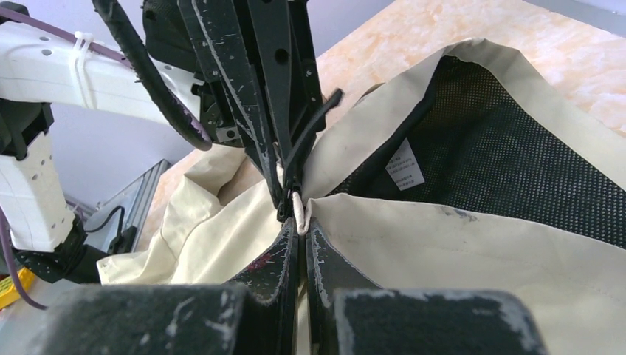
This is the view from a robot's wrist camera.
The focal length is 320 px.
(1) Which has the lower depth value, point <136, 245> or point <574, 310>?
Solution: point <574, 310>
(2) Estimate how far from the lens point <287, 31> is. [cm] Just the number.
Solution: 16.7
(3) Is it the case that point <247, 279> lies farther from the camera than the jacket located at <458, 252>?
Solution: no
